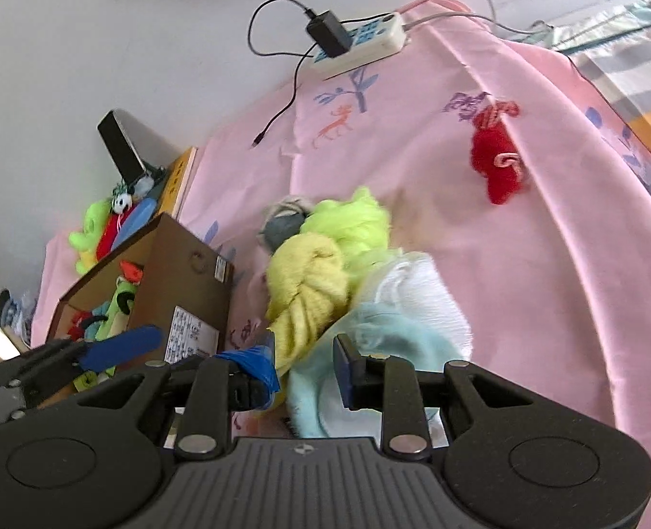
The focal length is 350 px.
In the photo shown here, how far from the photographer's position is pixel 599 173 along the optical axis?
0.677 ft

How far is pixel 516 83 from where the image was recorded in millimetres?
294

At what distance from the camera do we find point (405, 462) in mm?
53

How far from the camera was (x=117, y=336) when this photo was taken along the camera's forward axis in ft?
0.639

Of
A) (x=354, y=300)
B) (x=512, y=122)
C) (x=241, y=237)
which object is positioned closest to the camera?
(x=354, y=300)

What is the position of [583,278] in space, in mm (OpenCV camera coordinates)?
(164, 11, 185)

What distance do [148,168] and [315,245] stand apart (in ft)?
2.103

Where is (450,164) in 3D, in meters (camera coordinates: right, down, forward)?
(0.111, -0.087, 0.295)

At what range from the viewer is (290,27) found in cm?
53.4

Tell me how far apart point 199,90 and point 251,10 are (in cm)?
19.3

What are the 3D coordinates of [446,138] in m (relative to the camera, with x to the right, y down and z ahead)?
(0.116, -0.118, 0.311)

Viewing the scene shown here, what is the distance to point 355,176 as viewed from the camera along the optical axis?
366 mm

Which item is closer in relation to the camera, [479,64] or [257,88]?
[479,64]

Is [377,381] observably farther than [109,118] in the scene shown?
No

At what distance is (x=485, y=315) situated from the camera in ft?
0.714

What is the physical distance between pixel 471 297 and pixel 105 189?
2.863 feet

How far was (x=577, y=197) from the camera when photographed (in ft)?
0.694

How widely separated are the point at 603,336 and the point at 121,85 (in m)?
0.809

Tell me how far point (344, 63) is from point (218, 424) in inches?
21.74

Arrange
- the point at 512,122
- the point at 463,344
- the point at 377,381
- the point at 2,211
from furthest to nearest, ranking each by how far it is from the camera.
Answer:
the point at 2,211 → the point at 512,122 → the point at 463,344 → the point at 377,381

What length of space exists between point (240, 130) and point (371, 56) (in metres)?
0.285

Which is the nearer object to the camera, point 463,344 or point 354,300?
point 463,344

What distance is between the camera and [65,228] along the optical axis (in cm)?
85.4
